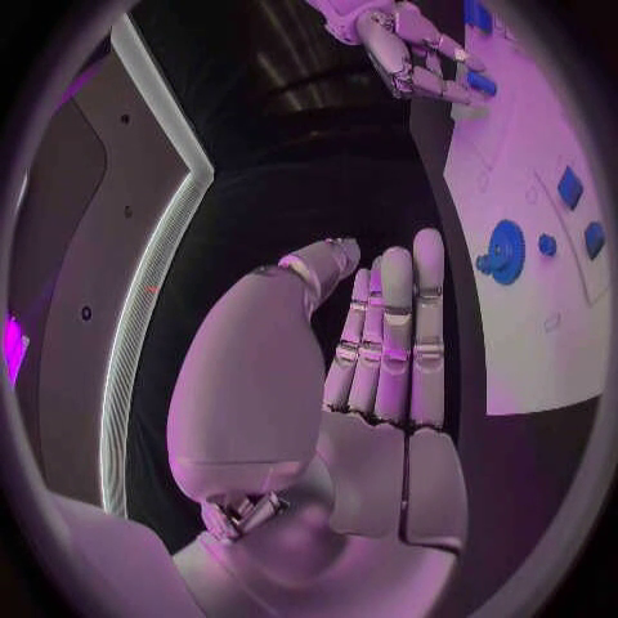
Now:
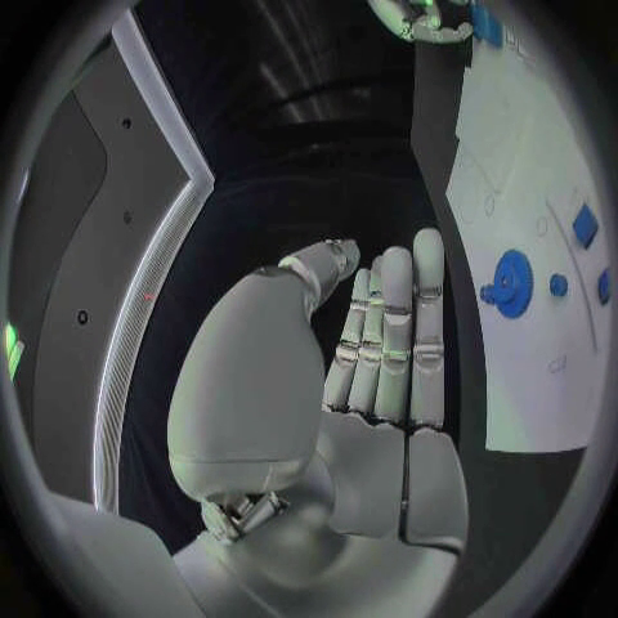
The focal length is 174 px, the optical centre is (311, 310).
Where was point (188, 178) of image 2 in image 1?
[187, 170]
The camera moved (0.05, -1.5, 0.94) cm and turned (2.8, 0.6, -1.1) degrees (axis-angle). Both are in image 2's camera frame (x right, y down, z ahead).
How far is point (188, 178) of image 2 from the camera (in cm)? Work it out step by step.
Match in image 1: (187, 170)
Lens distortion: too large to triangulate
Depth by eye: about 127.2 cm
